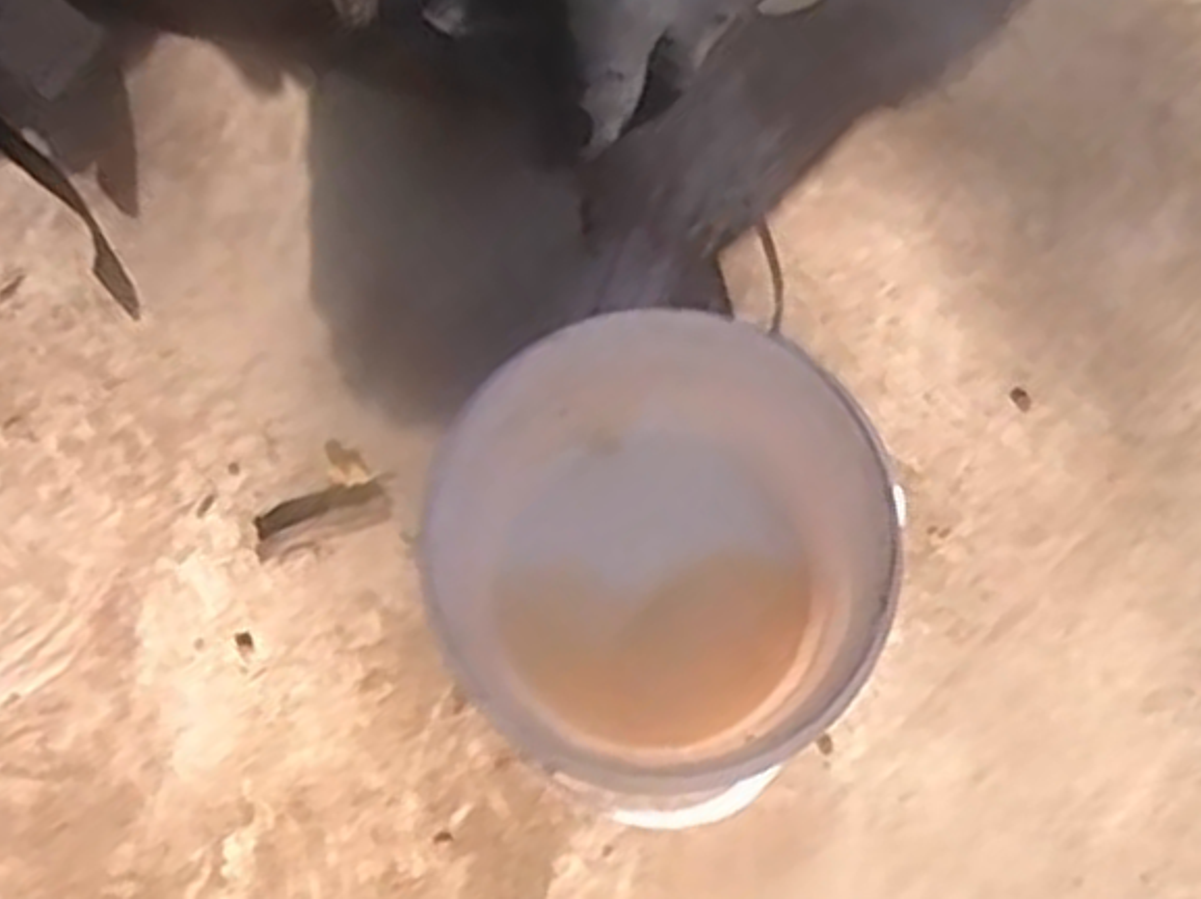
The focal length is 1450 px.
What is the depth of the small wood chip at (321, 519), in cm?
62.4
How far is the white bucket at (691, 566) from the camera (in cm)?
54.9
